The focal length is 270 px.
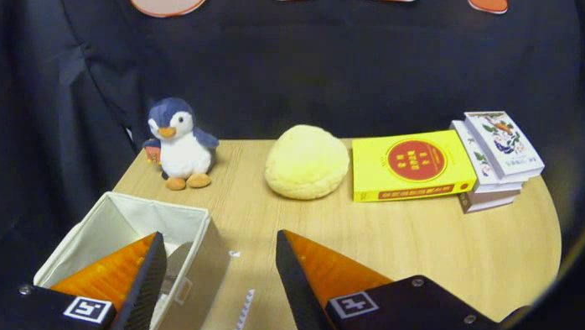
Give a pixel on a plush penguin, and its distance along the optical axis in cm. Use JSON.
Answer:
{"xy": [182, 144], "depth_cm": 55.0}

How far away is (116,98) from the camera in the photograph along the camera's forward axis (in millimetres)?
790

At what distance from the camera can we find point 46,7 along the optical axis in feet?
1.503

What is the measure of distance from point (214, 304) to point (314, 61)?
0.633 m

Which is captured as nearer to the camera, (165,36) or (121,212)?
(121,212)

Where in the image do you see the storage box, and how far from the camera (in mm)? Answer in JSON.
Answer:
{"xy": [132, 232], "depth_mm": 428}

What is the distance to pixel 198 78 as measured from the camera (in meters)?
0.735

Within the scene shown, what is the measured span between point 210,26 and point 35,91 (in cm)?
62.6

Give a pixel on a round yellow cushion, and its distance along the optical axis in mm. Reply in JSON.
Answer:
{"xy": [307, 160], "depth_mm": 501}

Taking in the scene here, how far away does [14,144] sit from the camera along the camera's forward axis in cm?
50.3

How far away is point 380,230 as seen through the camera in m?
0.491

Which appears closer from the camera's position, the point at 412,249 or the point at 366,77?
the point at 412,249

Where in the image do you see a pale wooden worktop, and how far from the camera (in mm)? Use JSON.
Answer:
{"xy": [431, 247], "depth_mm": 446}

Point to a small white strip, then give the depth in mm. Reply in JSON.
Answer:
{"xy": [245, 312], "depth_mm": 381}

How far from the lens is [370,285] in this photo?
0.100 m

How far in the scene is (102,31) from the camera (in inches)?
24.51

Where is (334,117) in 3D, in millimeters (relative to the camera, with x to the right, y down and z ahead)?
(121, -146, 750)

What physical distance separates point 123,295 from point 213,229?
0.932ft

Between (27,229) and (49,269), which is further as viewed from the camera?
(27,229)

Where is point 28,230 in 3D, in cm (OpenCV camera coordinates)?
(-80.1, 29.8, 55.7)

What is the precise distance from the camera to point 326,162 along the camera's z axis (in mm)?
504

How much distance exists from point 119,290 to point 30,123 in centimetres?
89.2

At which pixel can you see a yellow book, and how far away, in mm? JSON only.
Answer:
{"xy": [412, 168], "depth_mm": 538}
